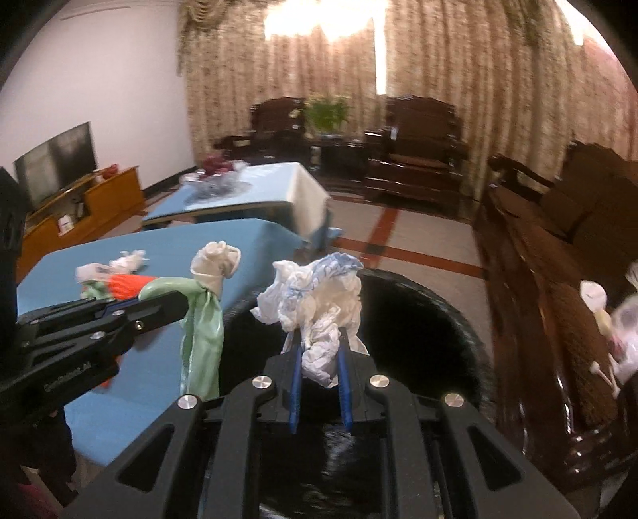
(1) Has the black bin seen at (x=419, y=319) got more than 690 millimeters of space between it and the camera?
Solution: No.
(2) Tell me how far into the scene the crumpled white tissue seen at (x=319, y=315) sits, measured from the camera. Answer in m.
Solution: 0.11
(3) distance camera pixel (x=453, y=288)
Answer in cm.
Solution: 109
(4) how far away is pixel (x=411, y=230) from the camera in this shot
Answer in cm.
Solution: 158
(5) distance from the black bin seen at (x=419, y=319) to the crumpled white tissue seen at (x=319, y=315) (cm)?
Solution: 25
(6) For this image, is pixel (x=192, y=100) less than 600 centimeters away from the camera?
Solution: Yes.
